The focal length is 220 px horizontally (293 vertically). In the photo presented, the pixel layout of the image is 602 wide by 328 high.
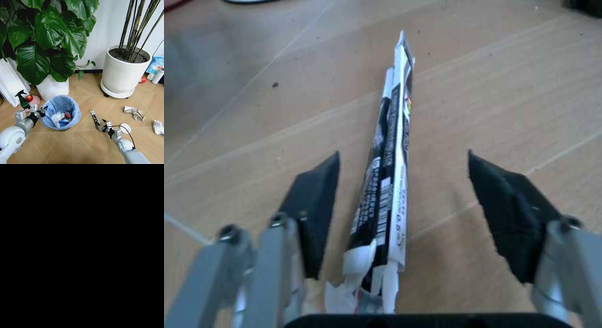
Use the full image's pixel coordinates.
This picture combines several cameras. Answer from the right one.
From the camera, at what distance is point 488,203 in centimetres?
11.9

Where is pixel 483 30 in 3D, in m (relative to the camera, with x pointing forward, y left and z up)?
(0.322, -0.149, 0.150)

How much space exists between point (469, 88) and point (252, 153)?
250 mm

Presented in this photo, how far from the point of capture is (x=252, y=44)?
0.38 metres

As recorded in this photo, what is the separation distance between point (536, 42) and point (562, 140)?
0.14m

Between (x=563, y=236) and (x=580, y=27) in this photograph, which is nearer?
(x=563, y=236)

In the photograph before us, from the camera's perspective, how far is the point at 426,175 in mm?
201

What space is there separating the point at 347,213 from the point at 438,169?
8.7 cm

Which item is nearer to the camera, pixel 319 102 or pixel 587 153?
pixel 587 153

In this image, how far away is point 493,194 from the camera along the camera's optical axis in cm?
11.4

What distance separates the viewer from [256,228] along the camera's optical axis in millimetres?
191

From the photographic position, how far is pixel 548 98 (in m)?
0.23

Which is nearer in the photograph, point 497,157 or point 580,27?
point 497,157

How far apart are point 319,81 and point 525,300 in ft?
0.92

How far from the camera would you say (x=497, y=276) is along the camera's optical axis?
15.2 centimetres

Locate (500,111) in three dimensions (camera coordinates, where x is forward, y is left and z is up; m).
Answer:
(0.233, -0.126, 0.044)

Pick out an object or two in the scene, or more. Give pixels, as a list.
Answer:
- tube (389, 165)

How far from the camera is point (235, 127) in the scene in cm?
26.9
